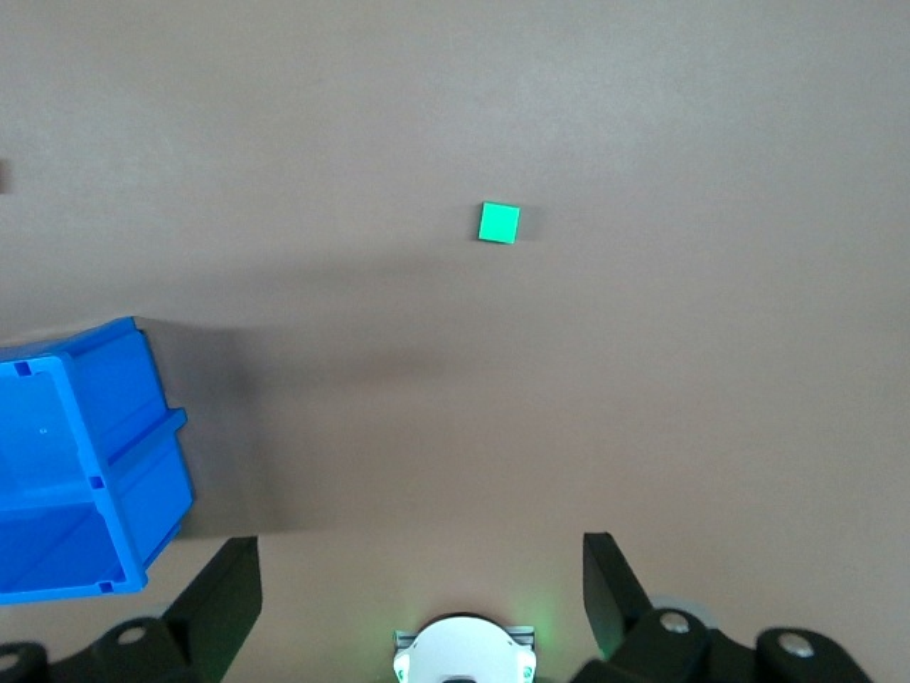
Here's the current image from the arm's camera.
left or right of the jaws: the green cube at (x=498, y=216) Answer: It's right for the green cube at (x=498, y=216).
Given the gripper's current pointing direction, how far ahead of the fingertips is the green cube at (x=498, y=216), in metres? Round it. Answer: That'd be 0.39 metres.
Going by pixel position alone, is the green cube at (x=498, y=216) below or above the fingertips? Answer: The green cube at (x=498, y=216) appears above the fingertips in the picture.
